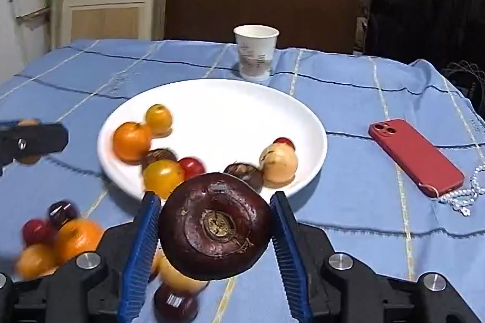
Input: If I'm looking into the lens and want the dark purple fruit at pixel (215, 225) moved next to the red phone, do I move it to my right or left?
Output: left
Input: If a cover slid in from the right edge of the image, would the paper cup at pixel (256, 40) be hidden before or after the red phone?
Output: after
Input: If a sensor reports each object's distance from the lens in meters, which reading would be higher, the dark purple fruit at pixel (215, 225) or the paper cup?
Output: the paper cup
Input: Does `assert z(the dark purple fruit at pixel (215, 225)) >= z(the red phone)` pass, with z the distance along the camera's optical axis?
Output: no
